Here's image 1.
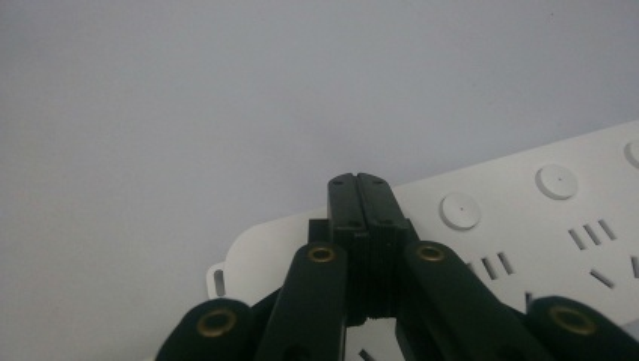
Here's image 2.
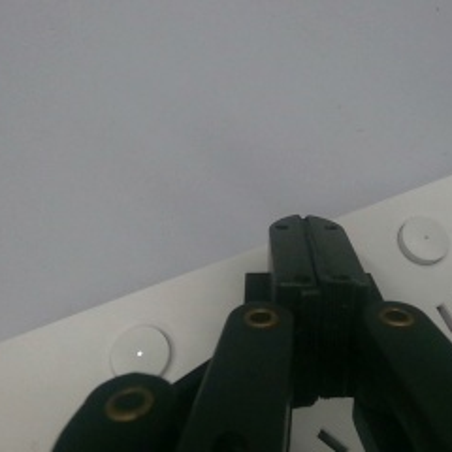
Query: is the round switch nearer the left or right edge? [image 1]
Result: right
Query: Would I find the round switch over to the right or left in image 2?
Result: left
